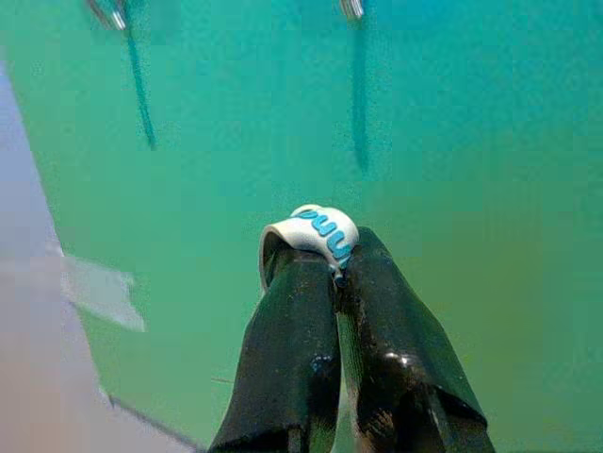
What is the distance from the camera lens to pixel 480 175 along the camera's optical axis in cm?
12.7

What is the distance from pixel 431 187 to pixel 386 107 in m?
0.03

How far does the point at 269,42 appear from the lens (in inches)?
5.80

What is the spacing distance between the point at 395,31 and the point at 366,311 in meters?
0.10

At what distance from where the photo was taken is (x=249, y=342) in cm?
6.5

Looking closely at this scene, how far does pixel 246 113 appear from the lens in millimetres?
162

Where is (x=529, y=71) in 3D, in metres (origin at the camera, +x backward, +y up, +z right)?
(-0.114, 0.045, 0.068)

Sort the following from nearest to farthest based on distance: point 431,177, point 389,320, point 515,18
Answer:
point 389,320 → point 515,18 → point 431,177

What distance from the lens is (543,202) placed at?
12.2cm

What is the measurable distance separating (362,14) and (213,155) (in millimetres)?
87

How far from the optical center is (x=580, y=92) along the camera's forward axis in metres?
0.11

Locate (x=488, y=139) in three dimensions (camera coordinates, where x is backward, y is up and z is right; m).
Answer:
(-0.123, 0.027, 0.061)

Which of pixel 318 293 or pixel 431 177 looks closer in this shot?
pixel 318 293

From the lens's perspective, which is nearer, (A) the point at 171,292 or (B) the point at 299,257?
(B) the point at 299,257

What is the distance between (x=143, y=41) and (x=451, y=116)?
13.7 cm

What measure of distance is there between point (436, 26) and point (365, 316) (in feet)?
0.33

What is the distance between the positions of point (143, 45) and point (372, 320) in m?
0.17

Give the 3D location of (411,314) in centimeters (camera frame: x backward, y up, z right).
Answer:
(-6.6, -1.5, 1.9)

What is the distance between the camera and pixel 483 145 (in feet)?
0.41

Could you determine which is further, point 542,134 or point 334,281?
point 542,134

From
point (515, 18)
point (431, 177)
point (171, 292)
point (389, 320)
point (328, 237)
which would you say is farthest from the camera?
point (171, 292)

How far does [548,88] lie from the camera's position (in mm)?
113

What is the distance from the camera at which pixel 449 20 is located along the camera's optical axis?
118 millimetres
